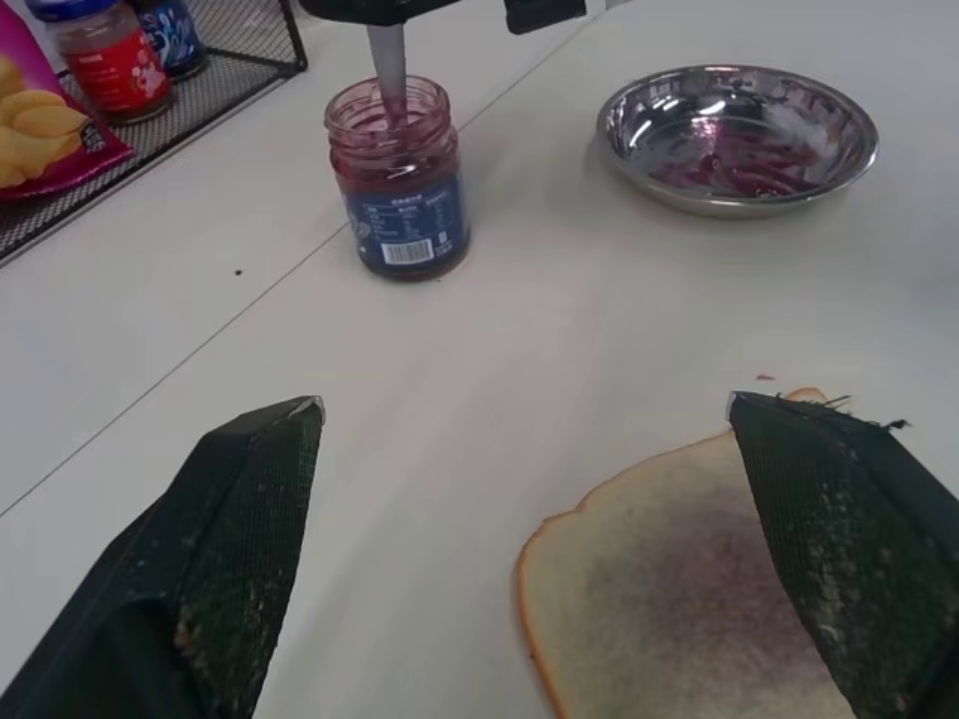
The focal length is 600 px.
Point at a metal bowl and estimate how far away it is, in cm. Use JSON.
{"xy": [736, 138], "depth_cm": 33.4}
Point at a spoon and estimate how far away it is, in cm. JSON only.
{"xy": [385, 66], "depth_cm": 23.4}
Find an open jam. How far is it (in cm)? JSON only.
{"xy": [399, 177], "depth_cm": 24.4}
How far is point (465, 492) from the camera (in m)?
0.216
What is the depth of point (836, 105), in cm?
31.0
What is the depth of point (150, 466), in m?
0.237
